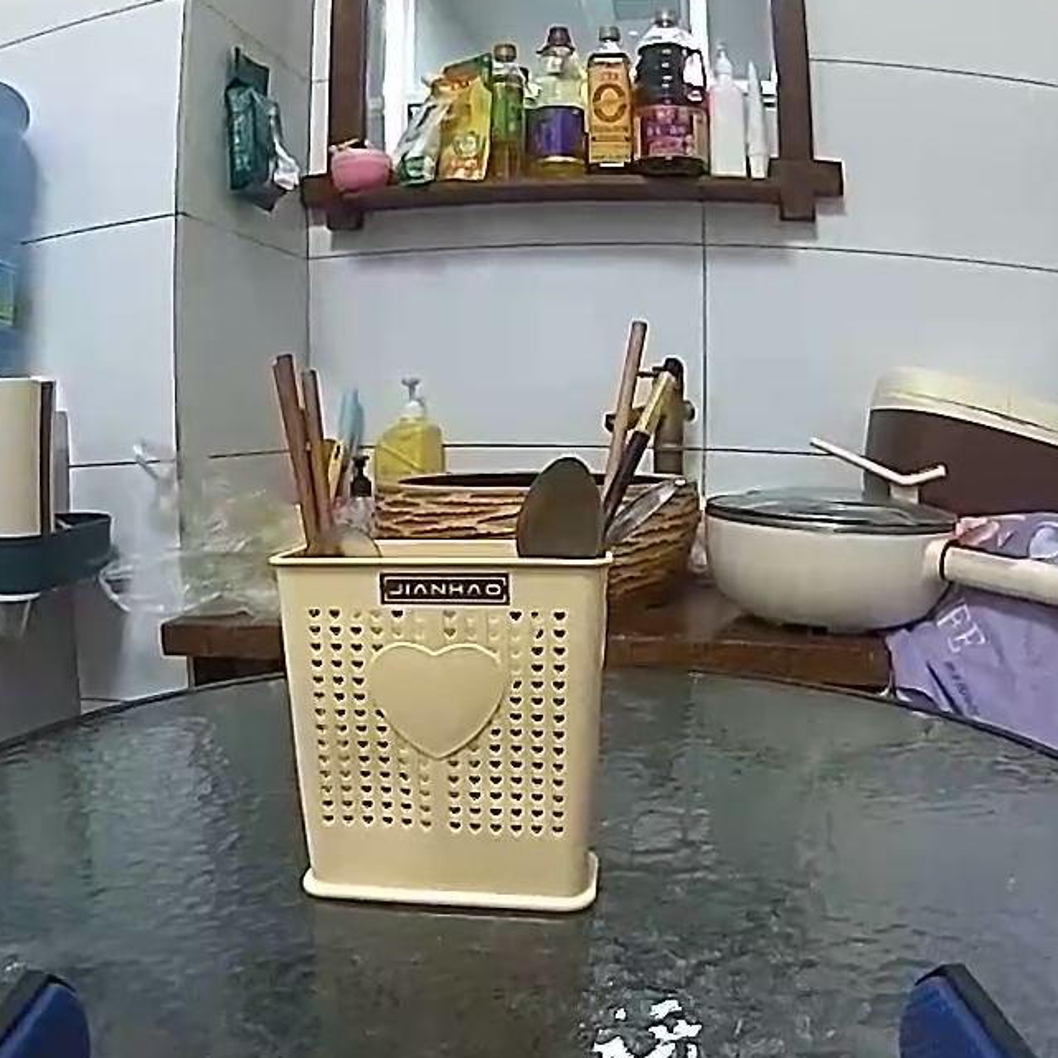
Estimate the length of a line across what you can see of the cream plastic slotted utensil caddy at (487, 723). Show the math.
Physical size ≈ 13.2 cm
Edges: (293, 716), (596, 728)
Size in pixels = √((596 − 293)² + (728 − 716)²) = 303 px
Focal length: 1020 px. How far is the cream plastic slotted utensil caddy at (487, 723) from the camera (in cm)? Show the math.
Depth = focal length × physical size ÷ size in pixels = 1020 × 13.2 ÷ 303 = 44.4 cm
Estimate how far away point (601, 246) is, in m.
1.374
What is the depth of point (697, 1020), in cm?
35.9
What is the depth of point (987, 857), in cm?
48.8
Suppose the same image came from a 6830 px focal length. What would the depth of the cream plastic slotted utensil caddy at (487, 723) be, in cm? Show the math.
Depth = focal length × physical size ÷ size in pixels = 6830 × 13.2 ÷ 303 = 297.5 cm
